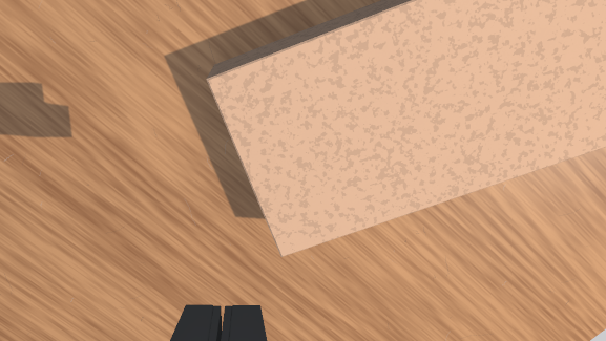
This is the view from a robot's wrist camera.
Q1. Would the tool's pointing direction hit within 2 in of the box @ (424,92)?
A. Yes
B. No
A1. B

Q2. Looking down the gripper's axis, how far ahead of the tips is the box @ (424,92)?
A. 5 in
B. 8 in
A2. A

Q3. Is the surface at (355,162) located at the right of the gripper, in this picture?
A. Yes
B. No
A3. A

